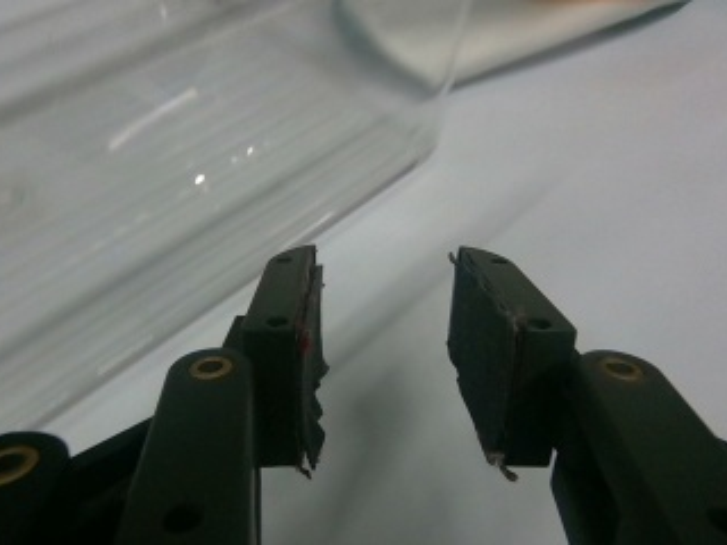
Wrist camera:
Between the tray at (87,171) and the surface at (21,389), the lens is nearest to the surface at (21,389).
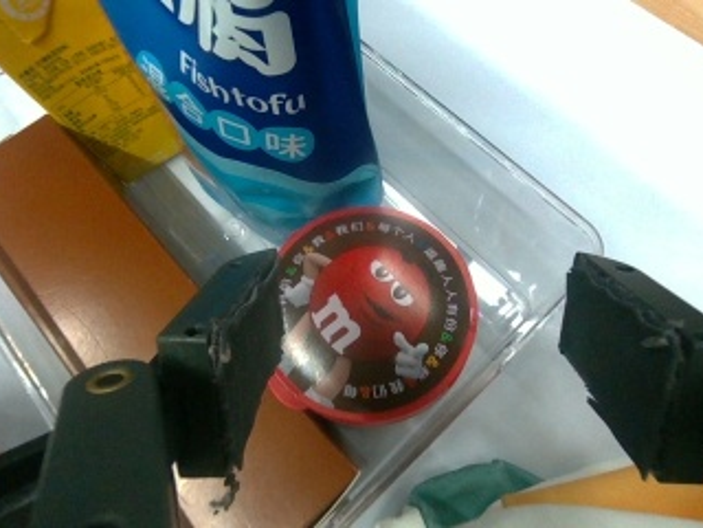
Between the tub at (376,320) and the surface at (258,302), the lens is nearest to the surface at (258,302).
